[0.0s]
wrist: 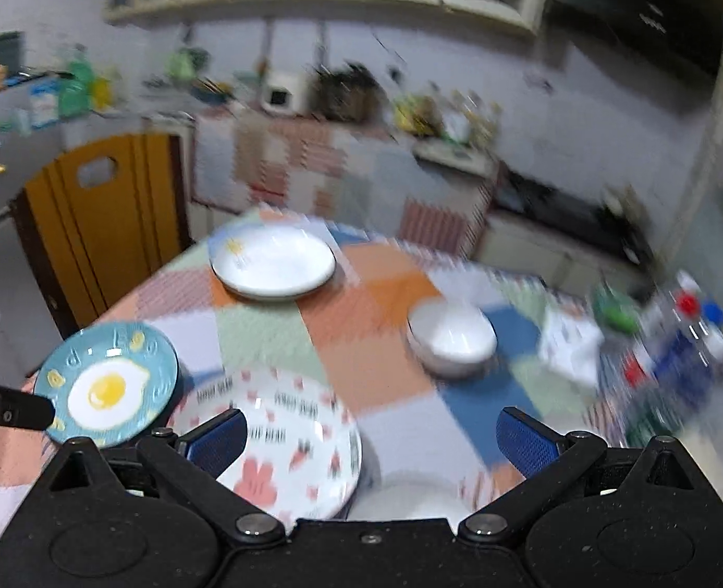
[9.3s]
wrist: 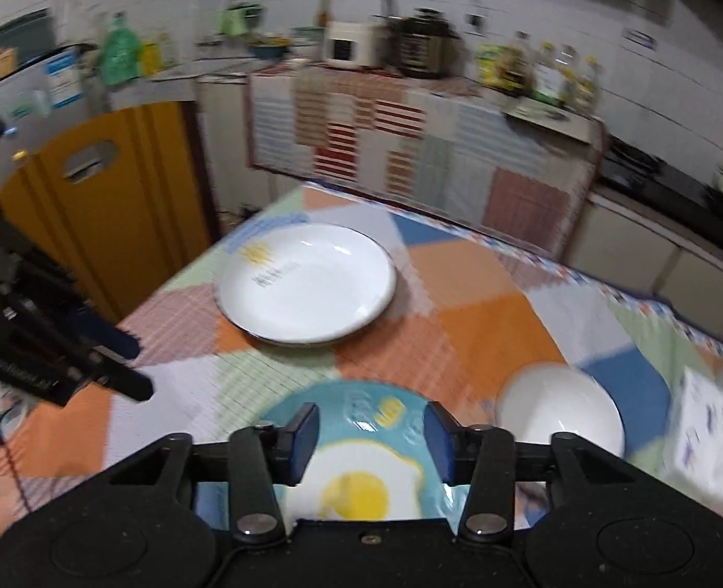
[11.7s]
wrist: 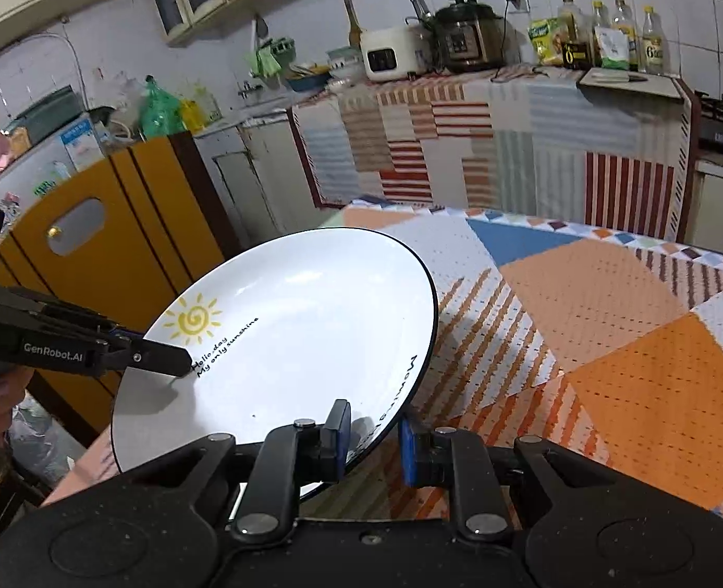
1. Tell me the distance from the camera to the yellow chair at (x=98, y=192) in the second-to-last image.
503 mm
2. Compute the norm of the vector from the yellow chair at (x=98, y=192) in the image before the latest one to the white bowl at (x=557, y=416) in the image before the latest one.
685 mm
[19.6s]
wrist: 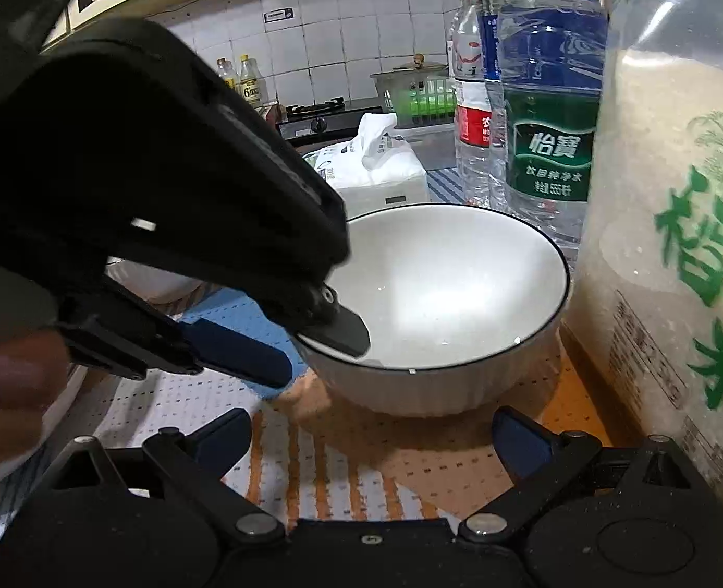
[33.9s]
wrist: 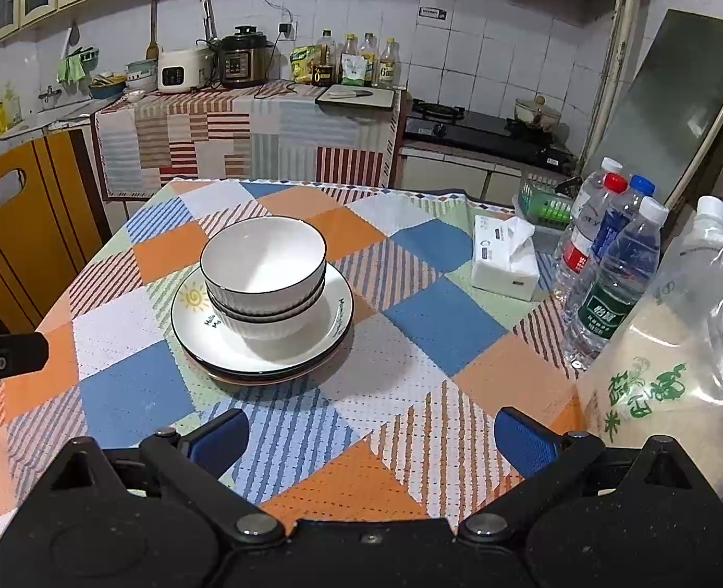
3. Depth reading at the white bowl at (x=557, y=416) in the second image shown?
306 mm
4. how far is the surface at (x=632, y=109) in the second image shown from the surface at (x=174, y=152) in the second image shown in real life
1491 mm
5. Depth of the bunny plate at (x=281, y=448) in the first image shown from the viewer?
368 mm
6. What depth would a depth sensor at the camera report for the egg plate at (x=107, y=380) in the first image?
393 mm
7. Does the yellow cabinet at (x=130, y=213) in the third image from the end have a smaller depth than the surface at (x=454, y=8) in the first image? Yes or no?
yes
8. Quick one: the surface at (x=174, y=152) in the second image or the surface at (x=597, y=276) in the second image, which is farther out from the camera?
the surface at (x=597, y=276) in the second image
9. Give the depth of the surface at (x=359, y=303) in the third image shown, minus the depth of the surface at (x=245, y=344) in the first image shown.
-288 mm
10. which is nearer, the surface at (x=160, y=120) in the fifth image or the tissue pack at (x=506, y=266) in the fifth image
the tissue pack at (x=506, y=266) in the fifth image
